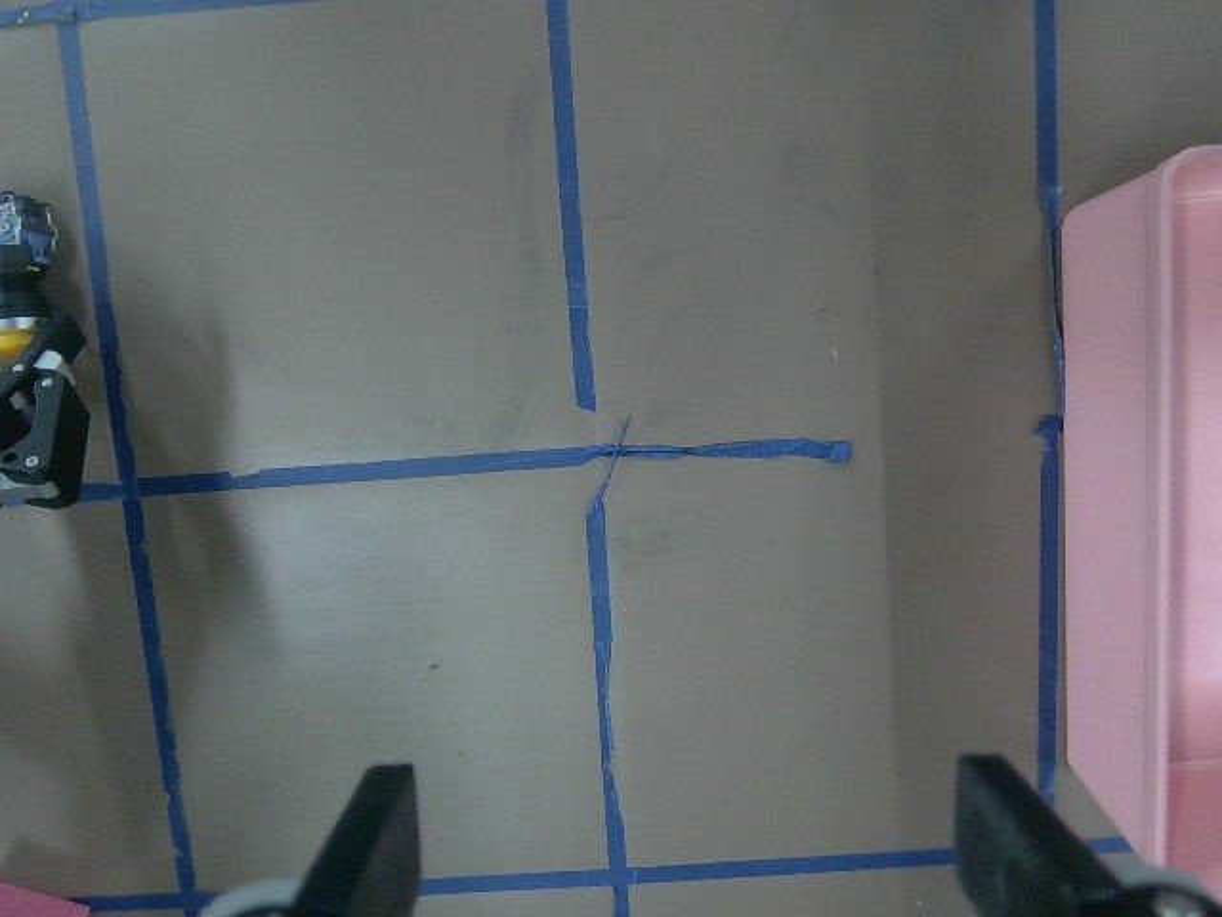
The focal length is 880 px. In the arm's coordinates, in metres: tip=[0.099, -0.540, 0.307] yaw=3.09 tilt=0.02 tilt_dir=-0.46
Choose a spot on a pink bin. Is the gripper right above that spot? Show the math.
Pink bin: at (1142, 243)
Going straight down, the gripper lands at: (652, 520)
Error right in the image ≈ 0.202 m
Error up in the image ≈ 0.126 m
Image right, in the arm's axes = (cos(yaw), sin(yaw)) = (cos(3.09), sin(3.09)) = (-0.999, 0.052)
Image up, in the arm's axes = (-sin(yaw), cos(yaw)) = (-0.052, -0.999)
Move = error right × image right + error up × image up = 0.202 × (-0.999, 0.052) + 0.126 × (-0.052, -0.999) = (-0.208, -0.115) m
Goal = tip + move = (0.099, -0.540) + (-0.208, -0.115) = (-0.109, -0.655) m
Distance to move = √((-0.208)² + (-0.115)²) = 0.238 m
Lined up (within 0.02 m)? 0.238 ≥ 0.02, so no
